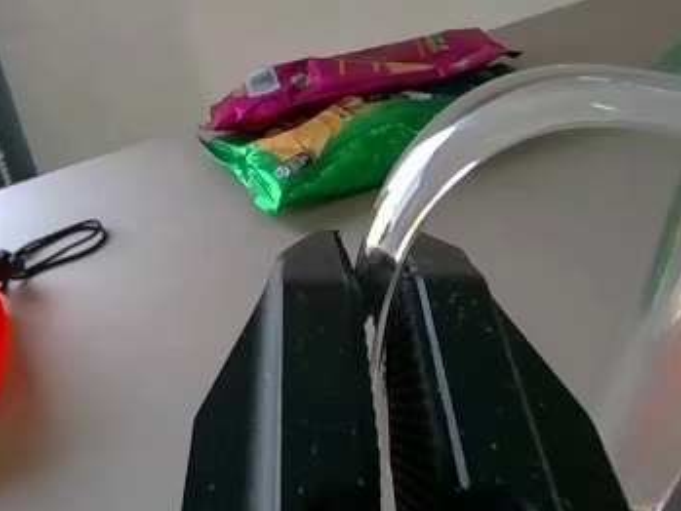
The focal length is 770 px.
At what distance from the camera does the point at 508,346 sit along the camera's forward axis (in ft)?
0.242

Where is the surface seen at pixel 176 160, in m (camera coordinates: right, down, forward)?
(-0.107, -0.062, 0.498)

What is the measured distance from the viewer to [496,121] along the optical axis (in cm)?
8.8

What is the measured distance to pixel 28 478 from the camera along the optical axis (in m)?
0.261

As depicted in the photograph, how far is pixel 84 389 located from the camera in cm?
30.2

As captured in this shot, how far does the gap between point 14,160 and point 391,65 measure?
1.259ft

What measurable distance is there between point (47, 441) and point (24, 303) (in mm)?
114

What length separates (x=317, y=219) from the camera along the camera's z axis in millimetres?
400

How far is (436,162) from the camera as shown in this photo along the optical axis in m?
0.088

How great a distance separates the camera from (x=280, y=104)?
0.469m

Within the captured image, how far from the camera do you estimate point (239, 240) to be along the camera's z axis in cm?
39.1

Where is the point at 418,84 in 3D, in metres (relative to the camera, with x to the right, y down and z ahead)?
(0.048, -0.104, 0.468)

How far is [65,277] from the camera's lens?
0.384 m

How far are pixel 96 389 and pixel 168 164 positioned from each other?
22.3cm

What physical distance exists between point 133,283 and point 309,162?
4.39 inches

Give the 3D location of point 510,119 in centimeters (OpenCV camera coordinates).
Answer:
(1.9, -1.5, 8.8)

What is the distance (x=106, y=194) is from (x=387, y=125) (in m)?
0.178
